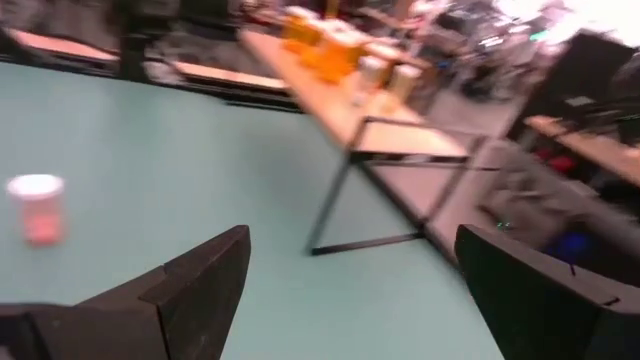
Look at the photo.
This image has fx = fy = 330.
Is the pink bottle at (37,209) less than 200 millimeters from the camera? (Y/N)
N

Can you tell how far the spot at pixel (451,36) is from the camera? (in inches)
Approx. 139.1 inches

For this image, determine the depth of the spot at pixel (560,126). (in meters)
Approx. 2.405 meters

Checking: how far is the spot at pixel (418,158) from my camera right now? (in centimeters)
Approx. 36.6 centimeters

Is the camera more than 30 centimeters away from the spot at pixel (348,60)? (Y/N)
Y

